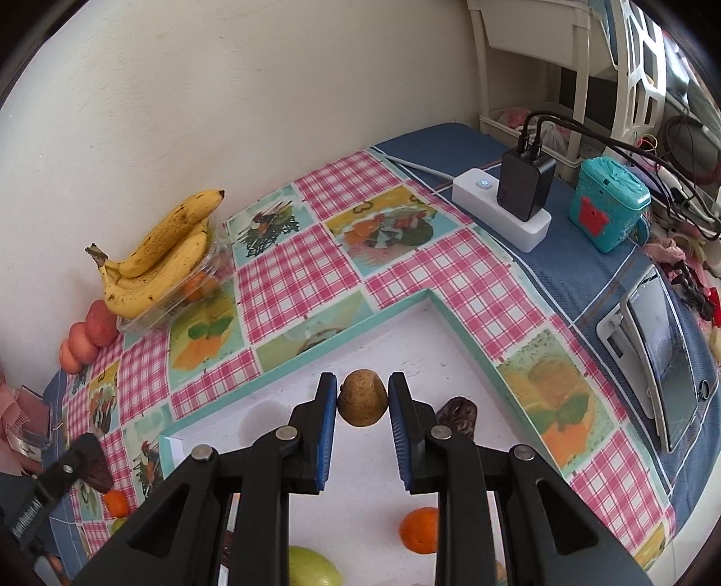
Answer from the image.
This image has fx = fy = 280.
**Question:** I'm trying to figure out if the spot at (418, 315) or the spot at (303, 281) is closer to the camera. Which? Return JSON.
**Answer:** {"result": "spot at (418, 315)"}

**Question:** I'm wondering how far the spot at (490, 302) is from the spot at (245, 401). Measure in centimeters. Return JSON.
**Answer:** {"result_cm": 23.3}

**Question:** If I'm looking through this camera, how far away is the spot at (294, 443), in centimeters? Return JSON.
**Answer:** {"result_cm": 7.2}

**Question:** how far away is the spot at (245, 401) from the camera in this shot
Measure in centimeters. Return JSON.
**Answer:** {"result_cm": 22.0}

**Question:** Ranking the spot at (285, 437) and the spot at (490, 302) by distance from the camera, which comes out farther? Return JSON.
**Answer:** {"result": "spot at (490, 302)"}

**Question:** Need depth of the spot at (266, 450) from the camera. Measure in centimeters. Return JSON.
**Answer:** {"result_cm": 6.7}

